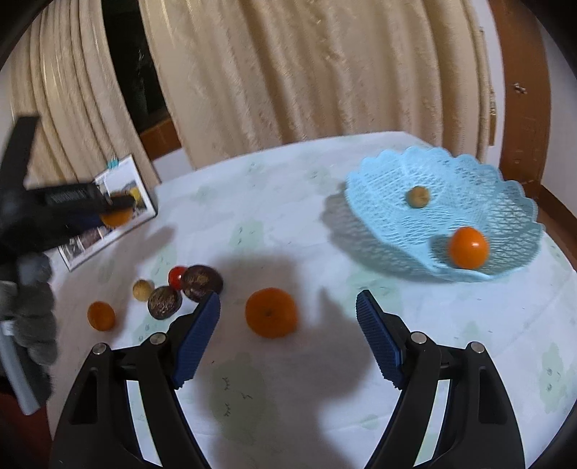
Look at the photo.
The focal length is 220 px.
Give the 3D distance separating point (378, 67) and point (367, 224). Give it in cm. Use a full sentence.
Measured in 3D, the distance from point (378, 67) to point (367, 224) is 72.9cm.
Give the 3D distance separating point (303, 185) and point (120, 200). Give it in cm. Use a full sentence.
Measured in 3D, the distance from point (303, 185) to point (120, 200) is 25.8cm.
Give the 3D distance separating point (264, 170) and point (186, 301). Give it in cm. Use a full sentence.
Measured in 3D, the distance from point (264, 170) to point (186, 301) is 29.3cm.
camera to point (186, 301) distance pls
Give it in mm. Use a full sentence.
The range from the camera to point (186, 301) is 213mm.
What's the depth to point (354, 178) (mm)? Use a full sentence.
Point (354, 178) is at a depth of 218mm.
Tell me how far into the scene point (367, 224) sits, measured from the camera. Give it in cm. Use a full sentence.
In camera coordinates, point (367, 224) has a depth of 15.4cm.
